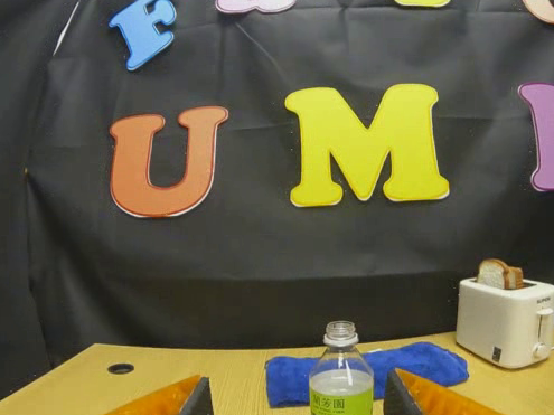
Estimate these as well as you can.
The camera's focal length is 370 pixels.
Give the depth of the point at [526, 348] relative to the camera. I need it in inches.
16.3 inches
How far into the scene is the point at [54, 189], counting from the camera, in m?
0.719 meters
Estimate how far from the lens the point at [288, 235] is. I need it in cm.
65.7 centimeters
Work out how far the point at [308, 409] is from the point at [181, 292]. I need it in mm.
373 millimeters
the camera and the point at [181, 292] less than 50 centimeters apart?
No
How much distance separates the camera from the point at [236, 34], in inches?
29.8 inches
